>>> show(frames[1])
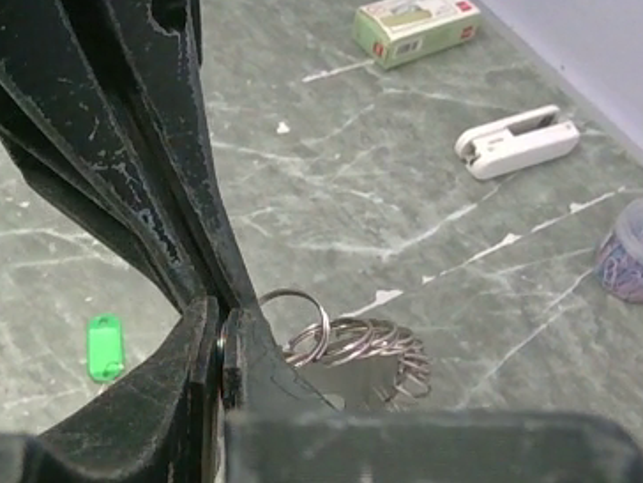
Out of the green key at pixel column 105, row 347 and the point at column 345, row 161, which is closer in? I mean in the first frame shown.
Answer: the green key at pixel column 105, row 347
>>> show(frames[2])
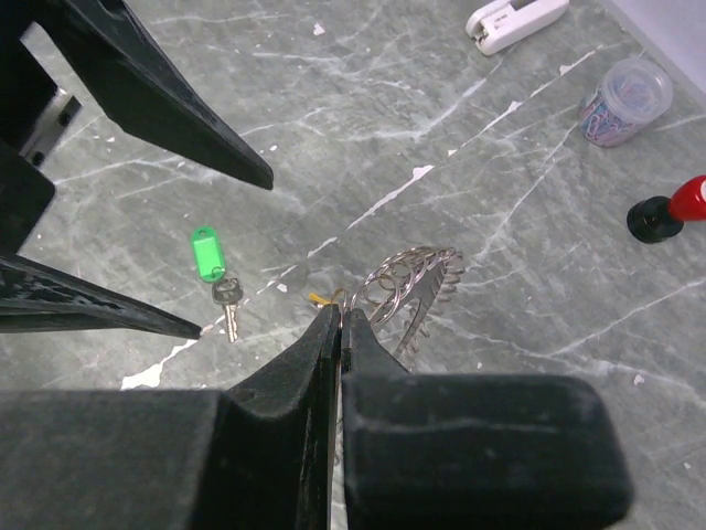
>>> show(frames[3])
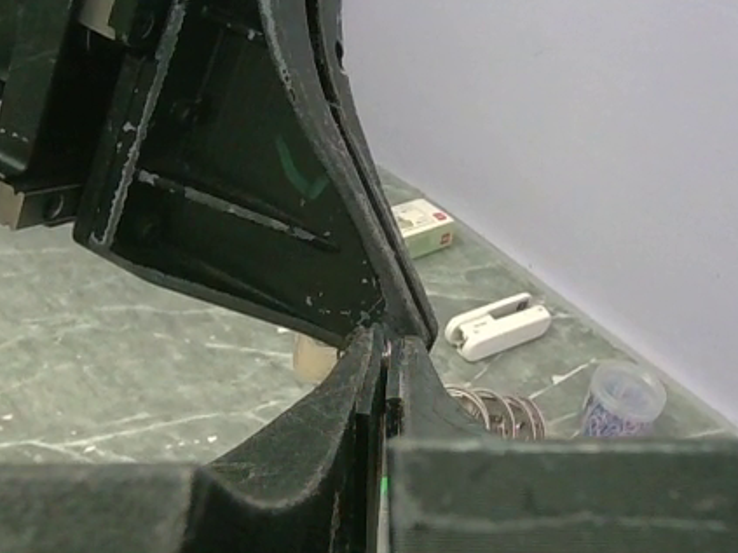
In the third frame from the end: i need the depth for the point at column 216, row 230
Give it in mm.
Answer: 152 mm
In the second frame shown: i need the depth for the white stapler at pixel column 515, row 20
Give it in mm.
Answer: 413 mm
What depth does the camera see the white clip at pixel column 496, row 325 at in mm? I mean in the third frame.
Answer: 622 mm
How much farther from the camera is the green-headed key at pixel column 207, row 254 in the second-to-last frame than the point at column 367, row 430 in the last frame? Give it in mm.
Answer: 270 mm
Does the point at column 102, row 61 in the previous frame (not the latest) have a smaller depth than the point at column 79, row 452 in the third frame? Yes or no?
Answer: yes
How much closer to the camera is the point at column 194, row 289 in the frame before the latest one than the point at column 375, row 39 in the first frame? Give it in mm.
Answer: 290 mm
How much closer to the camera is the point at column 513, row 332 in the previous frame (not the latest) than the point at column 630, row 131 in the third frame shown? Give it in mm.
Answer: 250 mm
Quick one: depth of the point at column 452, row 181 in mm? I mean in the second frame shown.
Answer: 400 mm
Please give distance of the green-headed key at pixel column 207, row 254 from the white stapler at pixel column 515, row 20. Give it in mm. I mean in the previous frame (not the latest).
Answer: 361 mm
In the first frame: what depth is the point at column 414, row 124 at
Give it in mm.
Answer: 623 mm
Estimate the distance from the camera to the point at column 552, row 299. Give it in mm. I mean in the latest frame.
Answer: 716 mm
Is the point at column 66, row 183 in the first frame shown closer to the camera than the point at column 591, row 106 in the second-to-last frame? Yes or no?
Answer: yes
